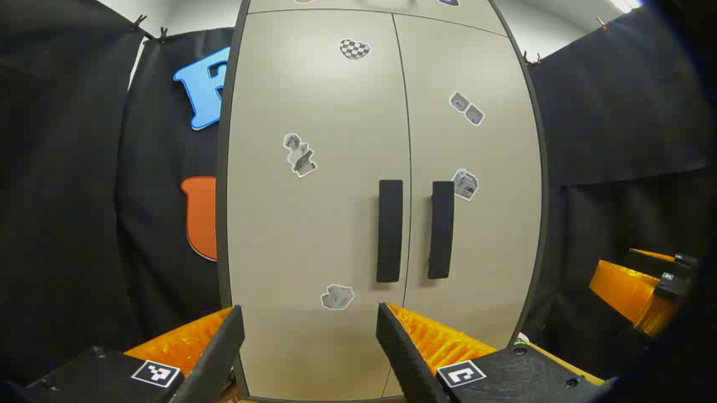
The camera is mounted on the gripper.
The tall beige double-door shoe cabinet at pixel (x=320, y=239) is at a depth of 14in.
Depth-wise, of the spot at (x=175, y=191) and the spot at (x=273, y=92), the nearer is the spot at (x=273, y=92).
Of the spot at (x=200, y=213) and the spot at (x=415, y=205), the one farther from the camera is the spot at (x=200, y=213).
Measured point to point, the tall beige double-door shoe cabinet at pixel (x=320, y=239) and the spot at (x=175, y=191) are 26in apart.
From the lens, the spot at (x=326, y=240) is about 14in away.
When the spot at (x=501, y=62) and the spot at (x=275, y=123) are compared by camera distance, the farther is the spot at (x=501, y=62).
